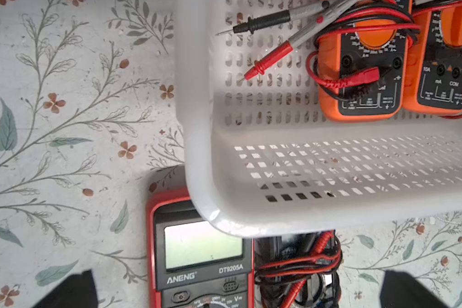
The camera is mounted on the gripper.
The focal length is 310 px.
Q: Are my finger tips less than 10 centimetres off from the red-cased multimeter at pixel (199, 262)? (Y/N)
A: N
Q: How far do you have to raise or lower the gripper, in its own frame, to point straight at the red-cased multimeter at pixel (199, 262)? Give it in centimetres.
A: Down: 12.0 centimetres
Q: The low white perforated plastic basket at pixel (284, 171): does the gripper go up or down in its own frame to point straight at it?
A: Down
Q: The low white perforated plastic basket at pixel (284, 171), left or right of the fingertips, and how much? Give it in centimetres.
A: Right: 3.7 centimetres
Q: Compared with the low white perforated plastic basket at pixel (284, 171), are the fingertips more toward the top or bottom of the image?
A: Bottom
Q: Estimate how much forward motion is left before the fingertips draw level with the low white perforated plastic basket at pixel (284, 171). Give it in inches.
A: About 4.8 inches
